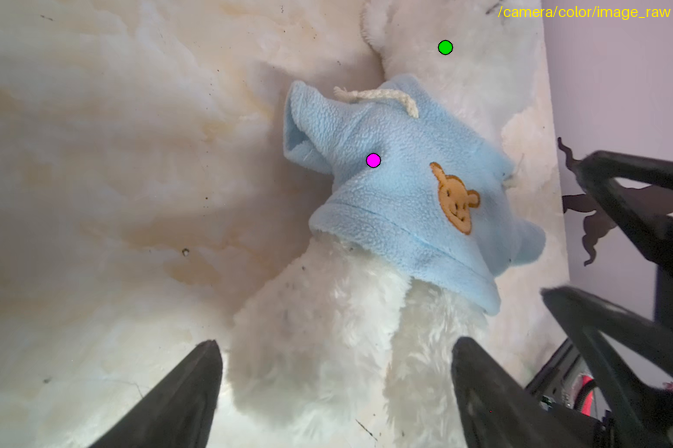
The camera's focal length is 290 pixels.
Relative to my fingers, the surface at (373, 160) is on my right.
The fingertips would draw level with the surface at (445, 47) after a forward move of 0.150 m.
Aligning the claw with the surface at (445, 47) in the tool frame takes 0.076 m to the right and 0.081 m up.
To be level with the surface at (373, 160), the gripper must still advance 0.076 m.
